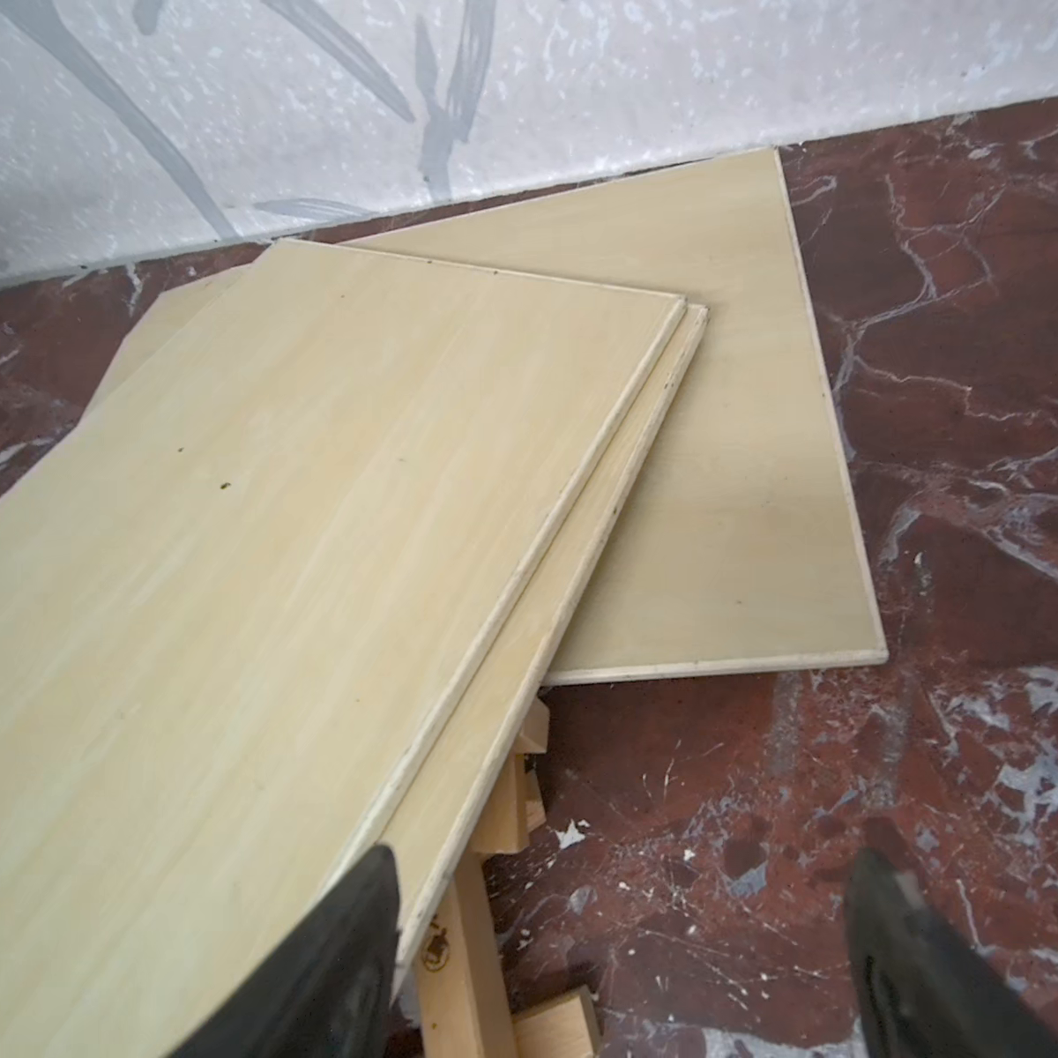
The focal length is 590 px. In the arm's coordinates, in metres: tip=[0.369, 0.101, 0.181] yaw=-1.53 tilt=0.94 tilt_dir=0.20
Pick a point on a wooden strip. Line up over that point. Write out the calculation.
Wooden strip: pixel (462, 989)
Where the gripper would land: (712, 857)
Offset right in the picture ≈ -0.087 m
Offset up in the picture ≈ -0.039 m
Picture right, in the arm's axes = (cos(yaw), sin(yaw)) = (cos(-1.53), sin(-1.53)) = (0.041, -0.999)
Picture up, in the arm's axes = (-sin(yaw), cos(yaw)) = (0.999, 0.041)
Move = offset right · picture right + offset up · picture up = -0.087 · (0.041, -0.999) + (-0.039) · (0.999, 0.041) = (-0.043, 0.085) m
New position = tip + move = (0.369, 0.101) + (-0.043, 0.085) = (0.326, 0.186) m
Distance to move = √((-0.043)² + 0.085²) = 0.095 m
Lined up already (within 0.02 m)? 0.095 ≥ 0.02, so no
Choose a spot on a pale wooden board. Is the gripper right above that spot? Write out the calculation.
Pale wooden board: pixel (115, 736)
Where the gripper would land: (712, 857)
Offset right in the picture ≈ -0.209 m
Offset up in the picture ≈ 0.037 m
Picture right, in the arm's axes = (cos(yaw), sin(yaw)) = (cos(-1.53), sin(-1.53)) = (0.041, -0.999)
Picture up, in the arm's axes = (-sin(yaw), cos(yaw)) = (0.999, 0.041)
Move = offset right · picture right + offset up · picture up = -0.209 · (0.041, -0.999) + 0.037 · (0.999, 0.041) = (0.028, 0.210) m
New position = tip + move = (0.369, 0.101) + (0.028, 0.210) = (0.397, 0.311) m
Distance to move = √(0.028² + 0.210²) = 0.212 m
Lined up (within 0.02 m)? 0.212 ≥ 0.02, so no
